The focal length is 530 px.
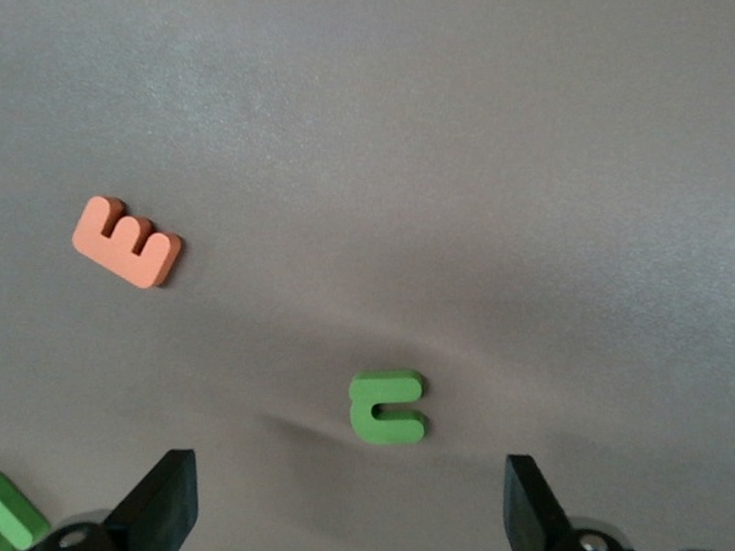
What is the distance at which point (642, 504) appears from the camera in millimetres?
179

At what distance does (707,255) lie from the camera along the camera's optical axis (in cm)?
16.5

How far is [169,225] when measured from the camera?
0.18 metres

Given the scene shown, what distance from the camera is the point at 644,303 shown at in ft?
0.56

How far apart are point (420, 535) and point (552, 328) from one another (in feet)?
0.29

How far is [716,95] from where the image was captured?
0.16 meters

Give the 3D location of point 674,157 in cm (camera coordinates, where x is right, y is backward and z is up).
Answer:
(9.7, -16.2, 3.7)

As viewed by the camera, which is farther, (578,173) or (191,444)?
(191,444)

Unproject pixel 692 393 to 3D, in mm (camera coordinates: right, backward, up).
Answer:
(110, -172, -40)

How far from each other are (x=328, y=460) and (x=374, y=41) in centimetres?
14.3

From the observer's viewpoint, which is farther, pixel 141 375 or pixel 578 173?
pixel 141 375

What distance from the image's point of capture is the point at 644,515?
0.589 feet

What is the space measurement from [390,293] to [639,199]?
0.281 ft

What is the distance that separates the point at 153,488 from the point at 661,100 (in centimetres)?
18.1

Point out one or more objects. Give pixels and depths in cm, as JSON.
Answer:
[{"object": "green letter", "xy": [364, 412], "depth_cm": 17.6}]

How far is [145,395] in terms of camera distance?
0.624 ft

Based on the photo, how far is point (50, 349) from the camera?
19.1 centimetres
